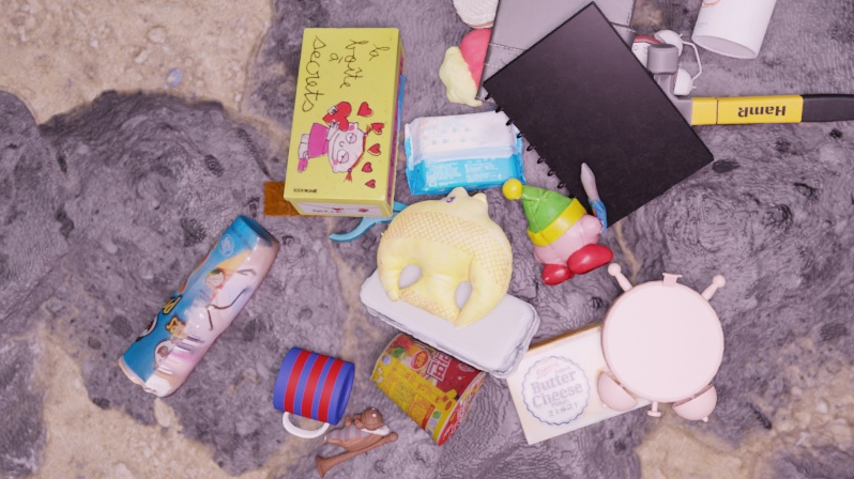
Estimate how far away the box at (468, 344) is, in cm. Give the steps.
Edges: (371, 274), (528, 347)
Actual span ≈ 20.3 cm
Span in the image = √((528 - 371)² + (347 - 274)²) = 173 px
Focal length ≈ 980 px
Distance = focal length × actual span / span in the image = 980 × 20.3 / 173 = 115.0 cm
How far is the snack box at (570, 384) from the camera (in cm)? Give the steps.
Edges: (511, 398), (605, 367)
Actual span ≈ 11.6 cm
Span in the image = √((605 - 511)² + (398 - 367)²) = 99 px
Distance = focal length × actual span / span in the image = 980 × 11.6 / 99 = 114.8 cm
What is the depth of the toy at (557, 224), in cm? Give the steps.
Edges: (514, 178), (557, 284)
Actual span ≈ 13.3 cm
Span in the image = √((557 - 514)² + (284 - 178)²) = 114 px
Distance = focal length × actual span / span in the image = 980 × 13.3 / 114 = 114.3 cm
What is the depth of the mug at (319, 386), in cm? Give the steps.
Edges: (323, 354), (299, 437)
Actual span ≈ 10.3 cm
Span in the image = √((323 - 299)² + (437 - 354)²) = 86 px
Distance = focal length × actual span / span in the image = 980 × 10.3 / 86 = 117.4 cm
